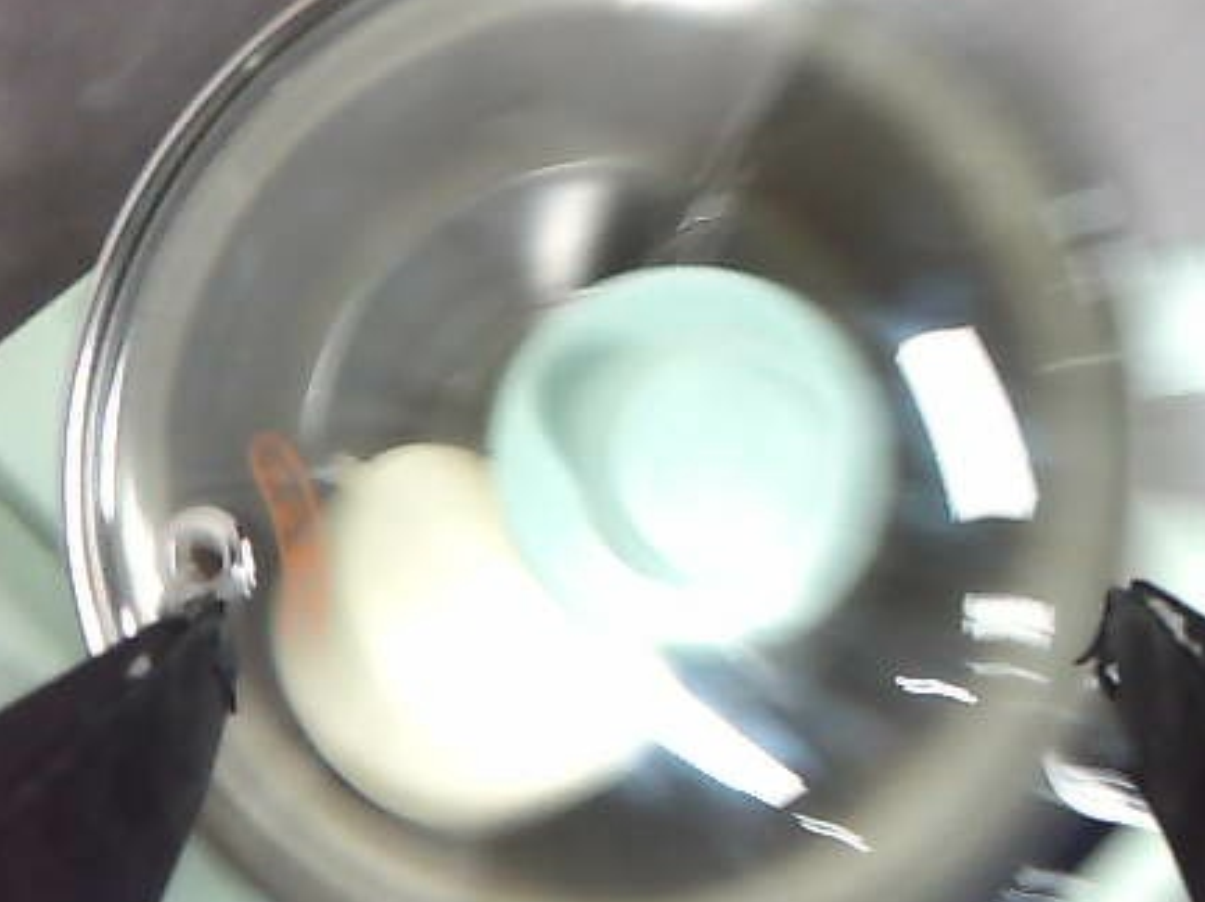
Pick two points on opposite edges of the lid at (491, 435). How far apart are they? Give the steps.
True size: about 15.0 cm
Edges: (68, 435), (1122, 435)
Size in pixels = 1122 - 68 = 1054 px
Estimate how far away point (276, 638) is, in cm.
18.1
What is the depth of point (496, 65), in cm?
18.7
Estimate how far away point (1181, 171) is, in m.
0.36
